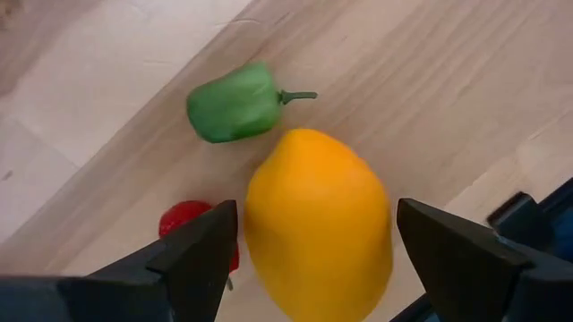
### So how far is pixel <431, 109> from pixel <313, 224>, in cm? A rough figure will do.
8 cm.

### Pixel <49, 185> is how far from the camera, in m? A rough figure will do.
0.11 m.

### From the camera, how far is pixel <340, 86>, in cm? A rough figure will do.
12 cm.

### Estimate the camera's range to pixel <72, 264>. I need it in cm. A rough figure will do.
12 cm.

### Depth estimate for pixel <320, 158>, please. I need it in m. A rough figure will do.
0.09 m.

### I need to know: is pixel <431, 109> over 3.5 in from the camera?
Yes.

